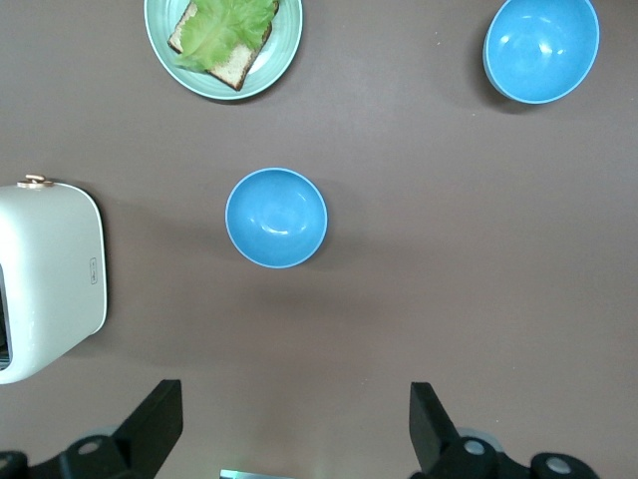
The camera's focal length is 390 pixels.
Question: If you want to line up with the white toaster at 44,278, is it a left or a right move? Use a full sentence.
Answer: Aligning the TCP with the white toaster at 44,278 requires a shift to the left.

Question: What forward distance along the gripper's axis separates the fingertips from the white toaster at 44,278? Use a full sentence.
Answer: Along the tool axis, the white toaster at 44,278 sits beyond the tool tip by 283 mm.

